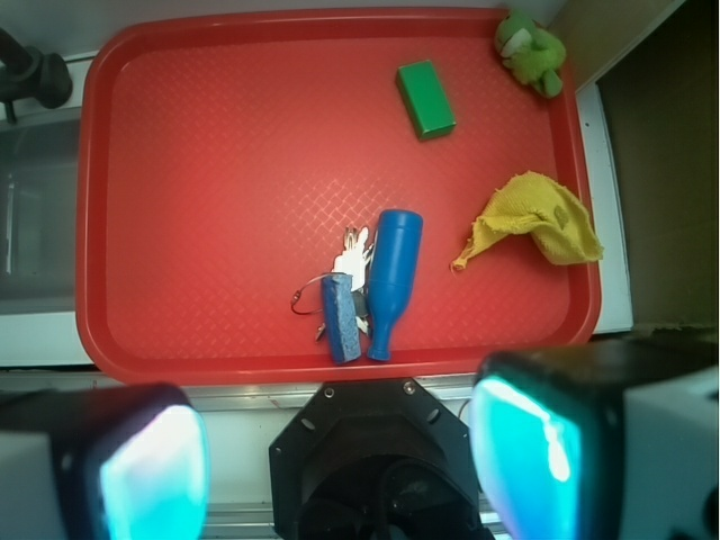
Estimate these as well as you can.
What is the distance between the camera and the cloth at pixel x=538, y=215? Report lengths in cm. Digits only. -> 28.7
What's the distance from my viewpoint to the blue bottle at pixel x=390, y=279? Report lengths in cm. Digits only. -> 28.7
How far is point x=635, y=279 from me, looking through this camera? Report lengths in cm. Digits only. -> 32.5
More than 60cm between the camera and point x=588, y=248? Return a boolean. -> False
